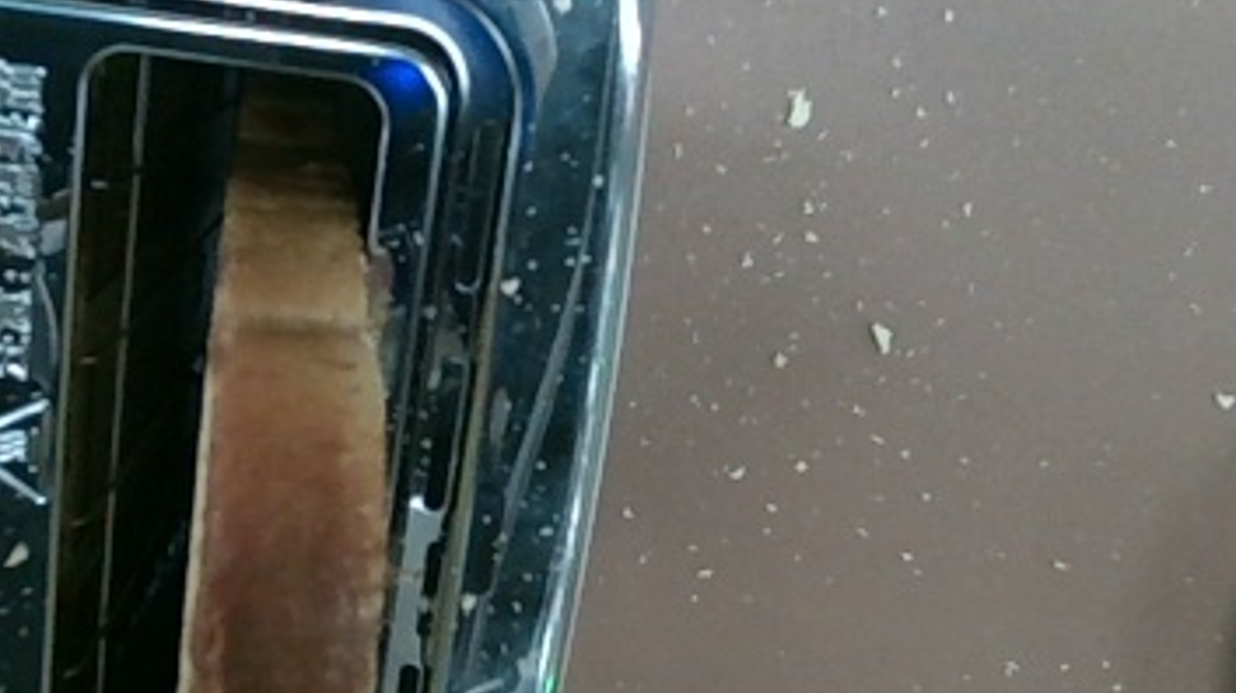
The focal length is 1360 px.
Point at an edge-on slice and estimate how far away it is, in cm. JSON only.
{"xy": [281, 607], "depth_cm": 12.9}
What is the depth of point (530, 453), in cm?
17.3
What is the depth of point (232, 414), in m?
0.137
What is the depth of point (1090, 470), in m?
0.372
